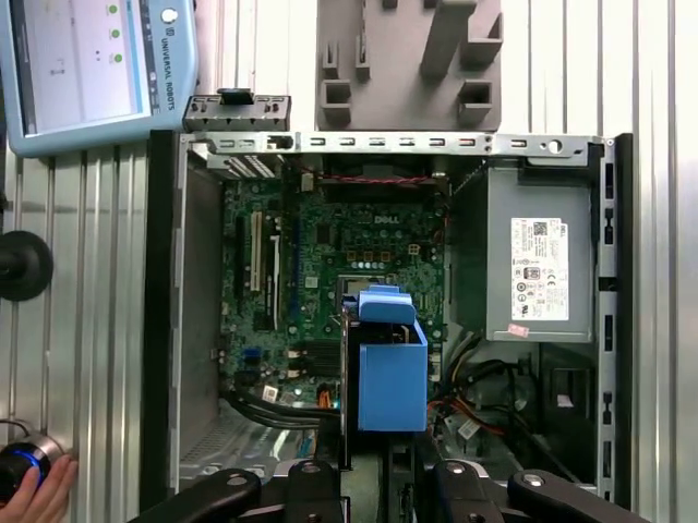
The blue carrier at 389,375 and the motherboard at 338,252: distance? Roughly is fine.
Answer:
14 inches.
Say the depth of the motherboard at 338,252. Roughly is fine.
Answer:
19 inches.
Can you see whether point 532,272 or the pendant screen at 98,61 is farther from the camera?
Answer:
The pendant screen at 98,61.
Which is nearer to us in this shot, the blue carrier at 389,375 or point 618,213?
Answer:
The blue carrier at 389,375.
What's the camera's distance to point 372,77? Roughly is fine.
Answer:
19 inches.
